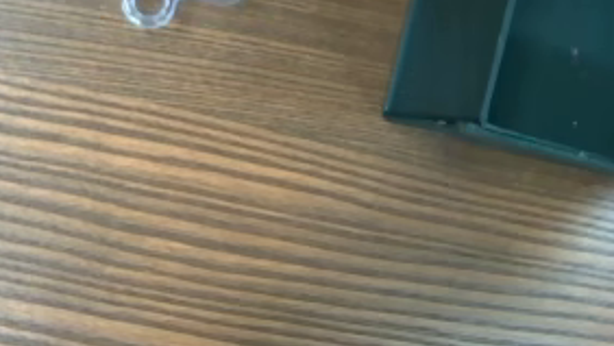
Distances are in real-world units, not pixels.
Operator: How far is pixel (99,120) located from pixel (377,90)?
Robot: The estimated distance from pixel (377,90) to pixel (99,120) is 11.9 centimetres.
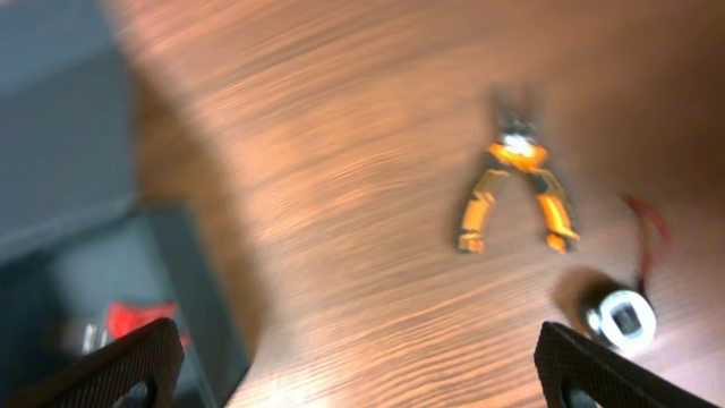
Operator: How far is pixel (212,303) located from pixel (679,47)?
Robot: The estimated distance from pixel (679,47) to pixel (212,303) is 48.7 centimetres.
